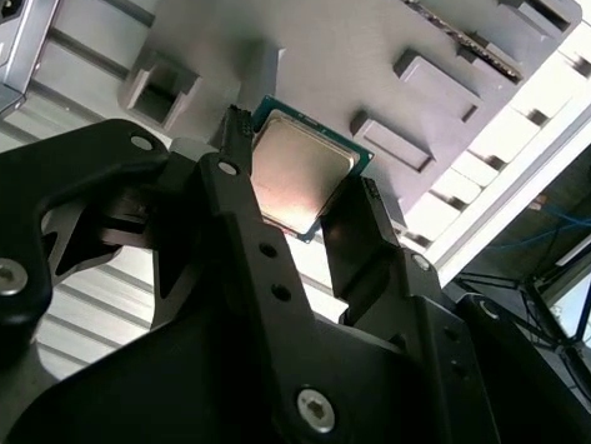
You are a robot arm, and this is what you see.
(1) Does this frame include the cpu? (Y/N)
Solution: Y
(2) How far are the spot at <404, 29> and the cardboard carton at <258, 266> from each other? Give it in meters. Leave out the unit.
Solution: not in this picture
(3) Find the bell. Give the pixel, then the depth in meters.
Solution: bell not visible
